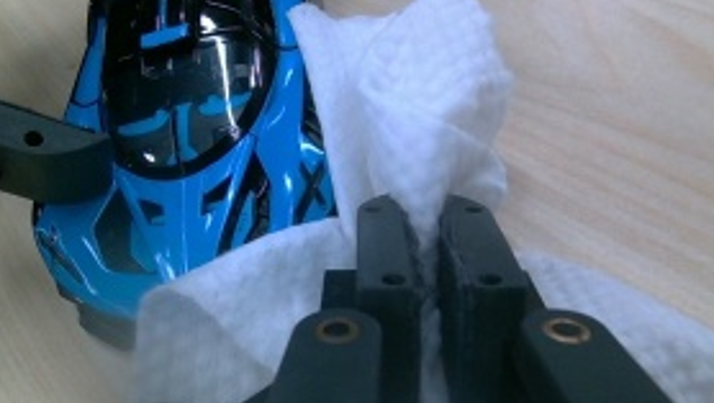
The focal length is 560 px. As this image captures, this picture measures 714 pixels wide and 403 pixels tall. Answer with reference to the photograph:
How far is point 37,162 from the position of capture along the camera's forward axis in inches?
3.90

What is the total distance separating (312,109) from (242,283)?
4.0 cm

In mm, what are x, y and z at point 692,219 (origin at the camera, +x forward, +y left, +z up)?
(109, -67, -4)

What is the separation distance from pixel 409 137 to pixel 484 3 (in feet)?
0.304

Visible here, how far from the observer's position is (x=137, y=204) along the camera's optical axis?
11.8 cm

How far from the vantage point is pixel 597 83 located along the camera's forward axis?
0.438 ft

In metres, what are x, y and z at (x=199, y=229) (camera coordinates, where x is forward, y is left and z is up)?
(0.111, 0.031, -0.006)

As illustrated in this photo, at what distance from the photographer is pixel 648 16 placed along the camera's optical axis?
14.1 centimetres

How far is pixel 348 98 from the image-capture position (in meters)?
0.098

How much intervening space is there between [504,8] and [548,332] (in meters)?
0.118

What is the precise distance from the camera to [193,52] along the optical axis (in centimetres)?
13.2

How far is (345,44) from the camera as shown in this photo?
0.103 m

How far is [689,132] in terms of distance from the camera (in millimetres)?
120

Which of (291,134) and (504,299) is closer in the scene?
(504,299)

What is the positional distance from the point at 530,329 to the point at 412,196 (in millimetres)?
29

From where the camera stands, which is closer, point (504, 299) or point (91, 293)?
point (504, 299)

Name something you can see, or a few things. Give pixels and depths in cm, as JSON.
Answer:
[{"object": "white wipe", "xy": [407, 93], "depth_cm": 8.8}]

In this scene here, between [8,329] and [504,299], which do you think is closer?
[504,299]
